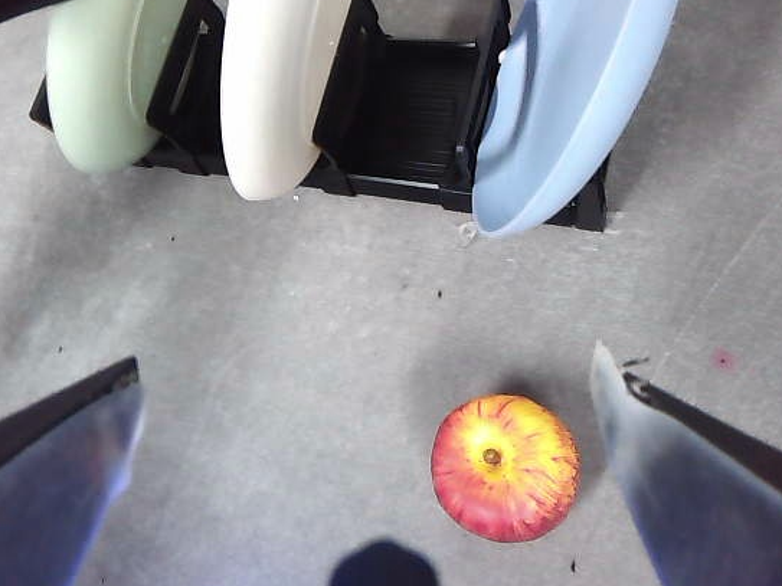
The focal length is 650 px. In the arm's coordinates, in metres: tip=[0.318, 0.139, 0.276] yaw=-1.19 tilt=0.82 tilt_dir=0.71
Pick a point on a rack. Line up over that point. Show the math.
Rack: at (399, 110)
Going straight down, the gripper lands at: (510, 459)
Offset right in the image ≈ -0.064 m
Offset up in the image ≈ 0.237 m
Image right, in the arm's axes = (cos(yaw), sin(yaw)) = (cos(-1.19), sin(-1.19)) = (0.372, -0.928)
Image up, in the arm's axes = (-sin(yaw), cos(yaw)) = (0.928, 0.372)
Move = offset right * image right + offset up * image up = -0.064 * (0.372, -0.928) + 0.237 * (0.928, 0.372) = (0.196, 0.148) m
Target = tip + move = (0.318, 0.139) + (0.196, 0.148) = (0.514, 0.287) m
Distance to move = sqrt(0.196^2 + 0.148^2) = 0.246 m
Already lined up (within 0.02 m)? 0.246 >= 0.02, so no
